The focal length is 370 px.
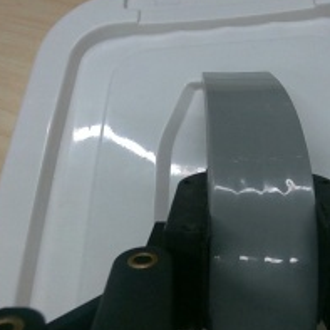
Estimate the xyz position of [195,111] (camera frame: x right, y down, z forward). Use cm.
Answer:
(1.4, -2.4, 16.2)

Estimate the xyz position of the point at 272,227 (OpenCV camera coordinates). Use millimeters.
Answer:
(22, 13, 73)

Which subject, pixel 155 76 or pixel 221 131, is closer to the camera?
pixel 221 131

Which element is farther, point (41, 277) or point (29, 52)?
point (29, 52)

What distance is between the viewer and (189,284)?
0.071 metres

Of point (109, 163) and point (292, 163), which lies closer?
point (292, 163)

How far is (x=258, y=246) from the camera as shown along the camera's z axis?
0.072m

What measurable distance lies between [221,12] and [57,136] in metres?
0.101

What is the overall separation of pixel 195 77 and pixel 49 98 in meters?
0.067

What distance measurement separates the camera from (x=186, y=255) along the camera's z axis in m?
0.070

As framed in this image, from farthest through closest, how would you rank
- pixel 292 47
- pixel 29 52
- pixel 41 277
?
pixel 29 52
pixel 292 47
pixel 41 277

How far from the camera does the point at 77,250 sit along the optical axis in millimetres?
145

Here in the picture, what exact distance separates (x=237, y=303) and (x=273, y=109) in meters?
0.048

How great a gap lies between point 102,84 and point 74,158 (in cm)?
3.9

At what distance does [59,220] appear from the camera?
15.2 centimetres

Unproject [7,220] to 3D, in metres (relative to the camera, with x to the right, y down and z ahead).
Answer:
(-0.060, 0.022, 0.152)

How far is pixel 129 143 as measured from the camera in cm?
16.0

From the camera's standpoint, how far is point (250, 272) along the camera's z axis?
0.232 ft

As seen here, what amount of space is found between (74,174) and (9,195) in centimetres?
2.6

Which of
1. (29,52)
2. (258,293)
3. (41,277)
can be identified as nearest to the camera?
(258,293)

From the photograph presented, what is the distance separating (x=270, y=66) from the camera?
0.547 ft

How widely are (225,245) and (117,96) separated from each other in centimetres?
11.6

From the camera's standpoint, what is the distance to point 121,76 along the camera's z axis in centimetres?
17.8
